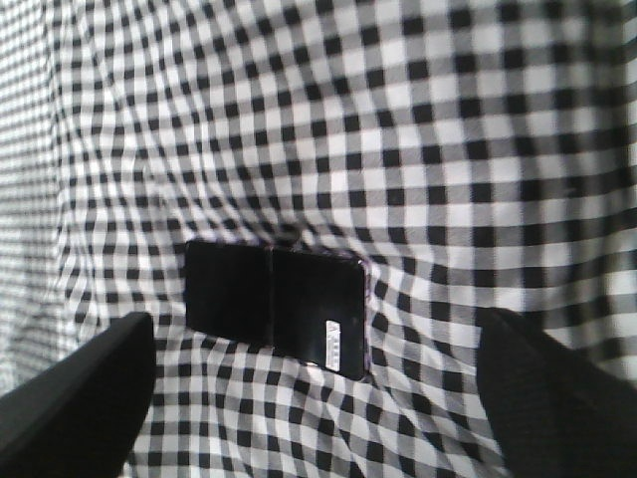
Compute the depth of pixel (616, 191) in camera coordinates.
Close to 22.1 centimeters.
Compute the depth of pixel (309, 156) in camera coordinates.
Close to 28.4 centimeters.
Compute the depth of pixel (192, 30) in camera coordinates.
Close to 32.1 centimeters.
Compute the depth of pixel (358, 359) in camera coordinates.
Close to 29.6 centimeters.
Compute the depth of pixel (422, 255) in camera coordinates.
Close to 24.9 centimeters.
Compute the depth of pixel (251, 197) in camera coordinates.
Close to 32.2 centimeters.
